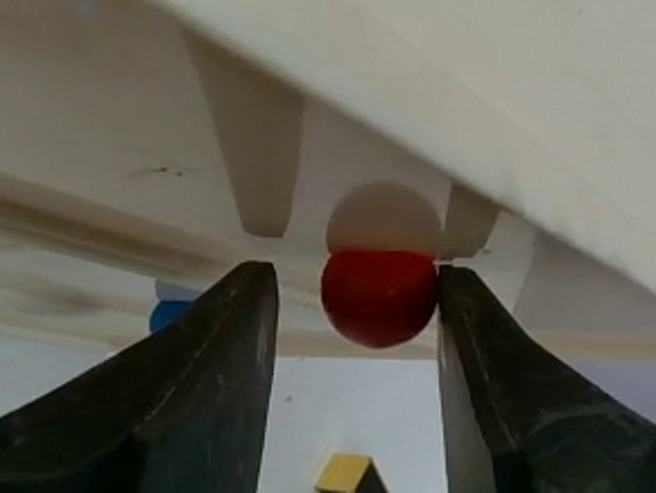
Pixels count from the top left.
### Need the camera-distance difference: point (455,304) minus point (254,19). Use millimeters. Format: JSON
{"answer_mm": 49}

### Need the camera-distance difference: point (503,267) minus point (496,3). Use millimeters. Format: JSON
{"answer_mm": 26}

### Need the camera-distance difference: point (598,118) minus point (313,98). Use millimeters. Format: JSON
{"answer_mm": 57}

